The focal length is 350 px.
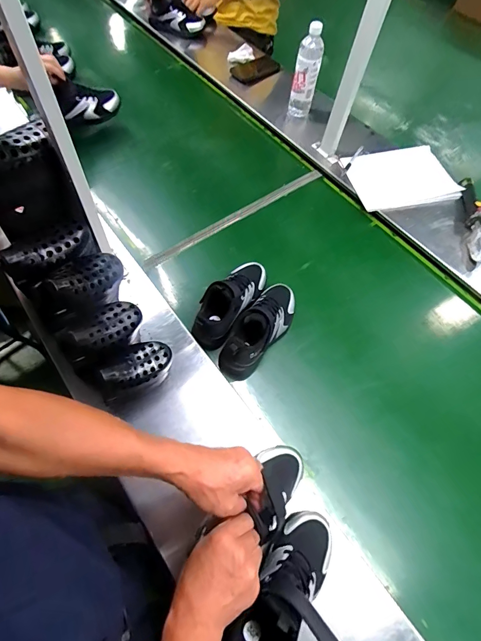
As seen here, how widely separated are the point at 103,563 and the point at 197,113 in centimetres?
113.3

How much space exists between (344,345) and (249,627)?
481 millimetres

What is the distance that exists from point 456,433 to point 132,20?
1.827 metres

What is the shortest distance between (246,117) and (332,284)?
64.5 centimetres

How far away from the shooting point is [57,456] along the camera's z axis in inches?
13.07

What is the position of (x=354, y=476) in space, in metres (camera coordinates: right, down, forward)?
(0.194, 0.265, 0.619)

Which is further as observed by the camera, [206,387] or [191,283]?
[191,283]

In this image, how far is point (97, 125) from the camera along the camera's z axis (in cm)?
95.3

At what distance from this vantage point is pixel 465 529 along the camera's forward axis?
0.580m

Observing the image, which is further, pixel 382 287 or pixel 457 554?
pixel 382 287

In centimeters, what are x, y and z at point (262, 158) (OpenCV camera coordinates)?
(6.1, -46.9, 99.3)

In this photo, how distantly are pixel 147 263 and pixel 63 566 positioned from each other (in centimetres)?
59.4

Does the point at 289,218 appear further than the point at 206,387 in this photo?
Yes

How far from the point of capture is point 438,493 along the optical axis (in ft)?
1.972

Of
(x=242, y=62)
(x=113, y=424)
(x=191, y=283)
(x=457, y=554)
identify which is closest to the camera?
(x=113, y=424)

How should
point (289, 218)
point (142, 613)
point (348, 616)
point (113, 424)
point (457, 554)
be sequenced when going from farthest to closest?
point (289, 218) → point (457, 554) → point (348, 616) → point (142, 613) → point (113, 424)

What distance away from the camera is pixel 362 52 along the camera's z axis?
726mm

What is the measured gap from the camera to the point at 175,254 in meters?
0.800

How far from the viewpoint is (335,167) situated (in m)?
0.939

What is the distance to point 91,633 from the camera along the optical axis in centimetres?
28.7

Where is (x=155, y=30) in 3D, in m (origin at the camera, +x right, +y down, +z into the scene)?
(-0.328, -1.122, 1.287)

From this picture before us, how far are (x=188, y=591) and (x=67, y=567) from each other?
146 mm

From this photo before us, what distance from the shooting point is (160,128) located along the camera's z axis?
1.004 m
